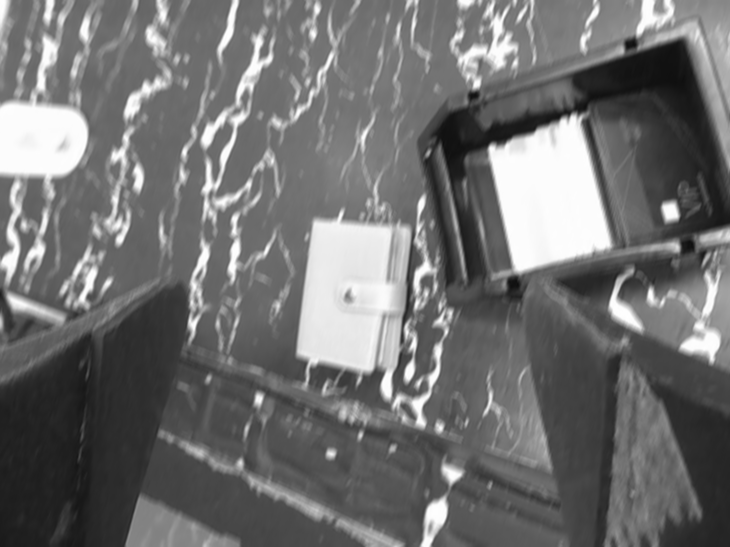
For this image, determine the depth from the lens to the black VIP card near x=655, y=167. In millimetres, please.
359 mm
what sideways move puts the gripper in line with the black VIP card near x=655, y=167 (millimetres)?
Right 173 mm
